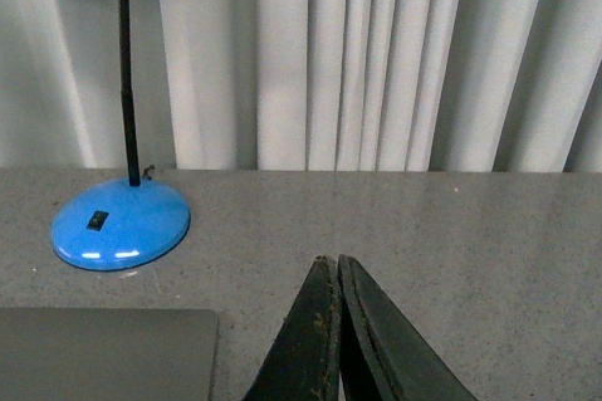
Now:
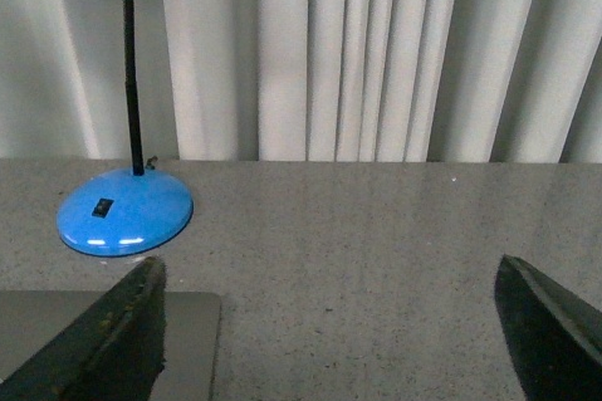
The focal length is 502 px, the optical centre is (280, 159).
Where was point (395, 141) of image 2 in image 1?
[396, 150]
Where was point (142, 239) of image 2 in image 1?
[138, 252]
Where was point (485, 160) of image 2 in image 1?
[488, 169]
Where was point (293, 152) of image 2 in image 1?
[292, 162]
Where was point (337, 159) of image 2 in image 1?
[337, 168]
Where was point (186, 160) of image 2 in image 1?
[184, 169]
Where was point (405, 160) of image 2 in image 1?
[406, 169]
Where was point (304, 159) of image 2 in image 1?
[304, 168]
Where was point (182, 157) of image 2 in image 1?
[180, 167]
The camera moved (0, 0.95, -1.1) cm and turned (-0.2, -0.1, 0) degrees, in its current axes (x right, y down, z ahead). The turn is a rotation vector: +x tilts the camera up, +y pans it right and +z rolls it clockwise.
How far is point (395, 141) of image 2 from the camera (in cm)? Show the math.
Same point in image 1: (396, 150)
Lens distortion: small
With the camera's turn undone = (396, 150) rotated by (0.2, 0.1, 0) degrees = (397, 148)
Parallax in y = 148 - 141 = 7 px, too small to triangulate
Estimated depth ~ 62.1 cm
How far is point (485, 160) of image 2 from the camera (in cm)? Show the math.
Same point in image 1: (488, 169)
Lens distortion: small
With the camera's turn undone = (488, 169) rotated by (0.2, 0.1, 0) degrees = (489, 167)
Parallax in y = 167 - 160 = 7 px, too small to triangulate
Estimated depth ~ 64.2 cm
